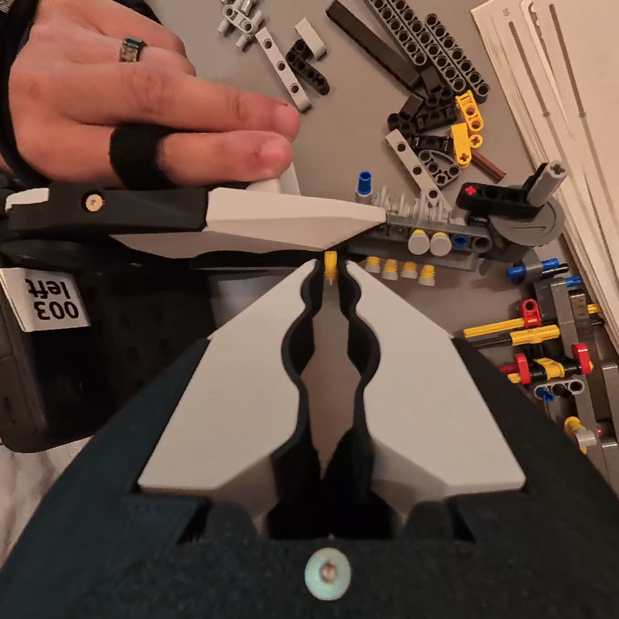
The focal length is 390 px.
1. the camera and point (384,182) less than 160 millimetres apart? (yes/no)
No
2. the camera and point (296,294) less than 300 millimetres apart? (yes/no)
Yes
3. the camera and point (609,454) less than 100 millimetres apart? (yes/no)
No
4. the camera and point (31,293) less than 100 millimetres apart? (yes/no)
No
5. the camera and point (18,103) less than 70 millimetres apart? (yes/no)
No
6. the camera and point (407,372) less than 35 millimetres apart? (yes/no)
No
